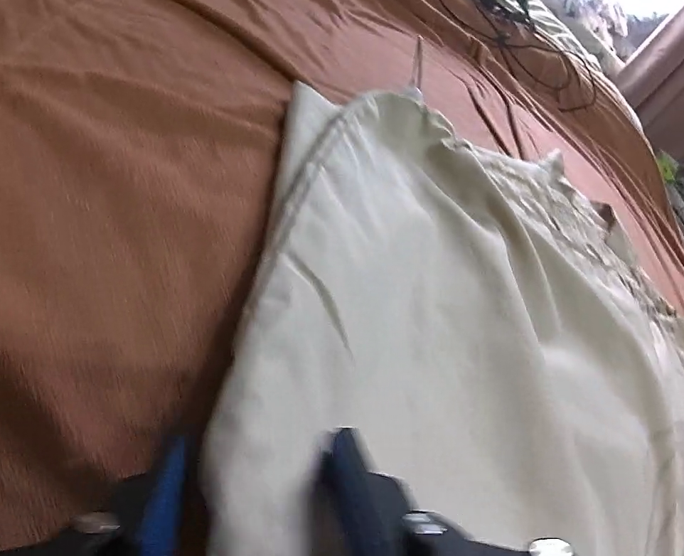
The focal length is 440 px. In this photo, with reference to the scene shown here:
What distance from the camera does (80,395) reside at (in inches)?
4.45

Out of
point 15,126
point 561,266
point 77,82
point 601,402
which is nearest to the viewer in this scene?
point 15,126

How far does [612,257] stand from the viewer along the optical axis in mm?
406

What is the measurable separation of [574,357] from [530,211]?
130mm

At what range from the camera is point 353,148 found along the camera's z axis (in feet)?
0.725

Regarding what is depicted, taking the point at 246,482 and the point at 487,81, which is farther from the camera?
the point at 487,81

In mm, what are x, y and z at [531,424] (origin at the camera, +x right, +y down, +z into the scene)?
(100, 70, 200)

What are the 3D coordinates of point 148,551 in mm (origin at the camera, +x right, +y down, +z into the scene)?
(-33, 49, 62)

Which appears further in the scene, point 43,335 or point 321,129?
point 321,129

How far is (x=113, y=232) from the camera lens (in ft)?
0.496

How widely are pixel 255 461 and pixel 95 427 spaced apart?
0.172ft

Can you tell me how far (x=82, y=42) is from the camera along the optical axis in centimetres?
21.8

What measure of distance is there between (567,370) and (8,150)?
31.2 cm

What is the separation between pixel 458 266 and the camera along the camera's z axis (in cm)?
23.3

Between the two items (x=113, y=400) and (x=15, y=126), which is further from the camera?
(x=15, y=126)

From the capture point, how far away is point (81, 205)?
0.150 meters

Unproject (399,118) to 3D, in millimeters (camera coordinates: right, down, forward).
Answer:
(40, -104, 273)

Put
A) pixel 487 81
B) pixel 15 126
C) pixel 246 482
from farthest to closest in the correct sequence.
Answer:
pixel 487 81 > pixel 15 126 > pixel 246 482

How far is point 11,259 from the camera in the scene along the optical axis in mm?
123

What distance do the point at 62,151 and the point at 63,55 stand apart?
0.103 metres

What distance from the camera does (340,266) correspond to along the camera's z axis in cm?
16.9

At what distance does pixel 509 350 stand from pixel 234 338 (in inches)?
5.65

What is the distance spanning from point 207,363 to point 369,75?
0.326 meters
